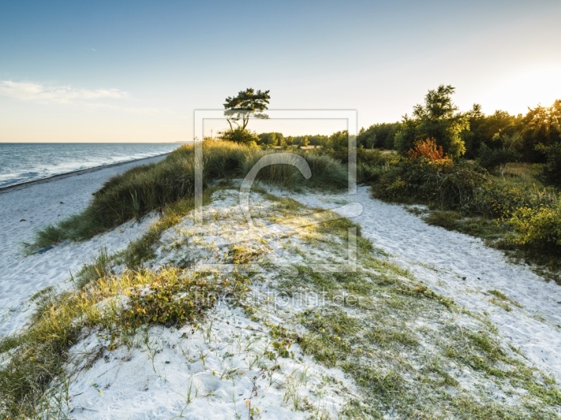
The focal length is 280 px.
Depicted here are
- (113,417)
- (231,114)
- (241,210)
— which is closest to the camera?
(113,417)

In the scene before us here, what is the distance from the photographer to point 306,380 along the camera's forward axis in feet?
9.65

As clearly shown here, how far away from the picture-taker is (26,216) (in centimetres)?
1396

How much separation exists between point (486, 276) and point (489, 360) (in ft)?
11.6

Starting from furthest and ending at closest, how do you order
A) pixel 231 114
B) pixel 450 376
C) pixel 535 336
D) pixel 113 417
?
pixel 231 114
pixel 535 336
pixel 450 376
pixel 113 417

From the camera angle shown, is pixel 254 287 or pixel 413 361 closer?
pixel 413 361

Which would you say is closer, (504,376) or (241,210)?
(504,376)

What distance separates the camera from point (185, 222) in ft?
25.1

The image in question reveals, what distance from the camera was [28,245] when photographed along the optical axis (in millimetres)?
9381

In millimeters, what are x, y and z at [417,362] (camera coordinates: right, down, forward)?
(1662, 1847, 3418)

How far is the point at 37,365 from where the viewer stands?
2870 millimetres

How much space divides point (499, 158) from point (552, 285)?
16.2 meters

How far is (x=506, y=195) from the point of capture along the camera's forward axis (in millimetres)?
10485

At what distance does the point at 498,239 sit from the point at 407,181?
6250mm

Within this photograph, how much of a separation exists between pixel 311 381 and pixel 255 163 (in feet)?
36.3

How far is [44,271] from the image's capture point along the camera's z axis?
752cm

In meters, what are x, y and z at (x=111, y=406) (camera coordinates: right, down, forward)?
(-1.51, 1.76, 2.47)

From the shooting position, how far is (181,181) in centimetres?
1125

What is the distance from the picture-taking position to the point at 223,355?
3.18 meters

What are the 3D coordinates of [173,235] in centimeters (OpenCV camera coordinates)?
(-268, 63, 689)

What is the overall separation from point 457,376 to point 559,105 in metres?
26.0

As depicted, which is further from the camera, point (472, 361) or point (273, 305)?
point (273, 305)

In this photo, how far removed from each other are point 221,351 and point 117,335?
124 cm
